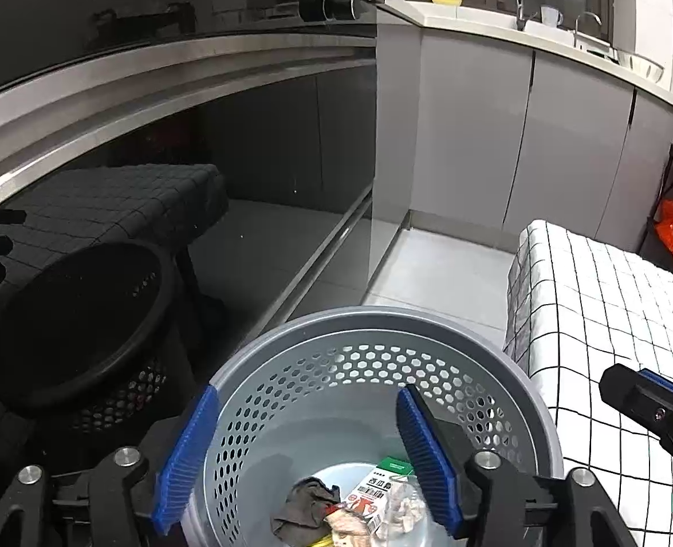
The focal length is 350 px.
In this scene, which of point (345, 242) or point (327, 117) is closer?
point (327, 117)

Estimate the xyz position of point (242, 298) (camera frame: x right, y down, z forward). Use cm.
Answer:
(-9.8, 2.6, 35.8)

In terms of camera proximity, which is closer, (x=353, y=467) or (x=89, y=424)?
(x=89, y=424)

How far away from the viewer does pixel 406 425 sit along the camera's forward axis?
9.8 centimetres

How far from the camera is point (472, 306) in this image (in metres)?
0.986

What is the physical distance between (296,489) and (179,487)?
36.0 centimetres

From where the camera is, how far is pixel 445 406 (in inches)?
12.37

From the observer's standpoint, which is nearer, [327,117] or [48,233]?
[48,233]

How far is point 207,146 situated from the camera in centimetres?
24.8

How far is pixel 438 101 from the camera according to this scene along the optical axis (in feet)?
3.277

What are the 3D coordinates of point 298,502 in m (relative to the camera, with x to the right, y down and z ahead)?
(-0.040, 0.265, 0.344)

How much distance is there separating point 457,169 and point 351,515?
107.7cm

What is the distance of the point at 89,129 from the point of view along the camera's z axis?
0.148 m

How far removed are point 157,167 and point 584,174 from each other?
3.919 ft

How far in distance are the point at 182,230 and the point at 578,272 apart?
18.56 inches

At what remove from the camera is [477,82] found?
91.1cm

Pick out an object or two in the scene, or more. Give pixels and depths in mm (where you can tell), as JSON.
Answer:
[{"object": "table", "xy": [622, 329]}, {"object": "trash bin", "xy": [524, 404], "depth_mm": 228}, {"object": "oven door", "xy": [107, 260], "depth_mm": 194}]

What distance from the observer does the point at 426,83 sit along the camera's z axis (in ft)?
3.211
